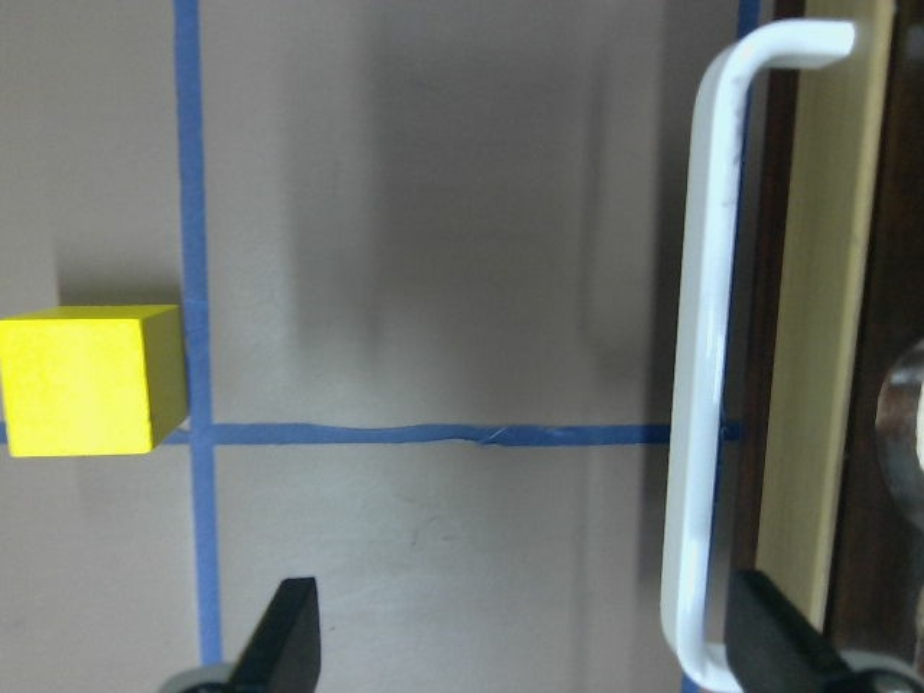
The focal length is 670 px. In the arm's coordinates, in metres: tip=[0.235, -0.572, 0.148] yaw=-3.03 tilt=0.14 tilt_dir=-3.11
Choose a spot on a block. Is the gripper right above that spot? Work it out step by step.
Block: at (94, 374)
Spot straight below the gripper: (449, 431)
Gap right in the picture ≈ -0.134 m
Gap up in the picture ≈ 0.041 m
Picture right, in the arm's axes = (cos(yaw), sin(yaw)) = (cos(-3.03), sin(-3.03)) = (-0.994, -0.111)
Picture up, in the arm's axes = (-sin(yaw), cos(yaw)) = (0.111, -0.994)
Move = gap right × picture right + gap up × picture up = -0.134 × (-0.994, -0.111) + 0.041 × (0.111, -0.994) = (0.138, -0.026) m
Goal = tip + move = (0.235, -0.572) + (0.138, -0.026) = (0.373, -0.598) m
Distance to move = √(0.138² + (-0.026)²) = 0.140 m
Lined up (within 0.02 m)? 0.140 ≥ 0.02, so no
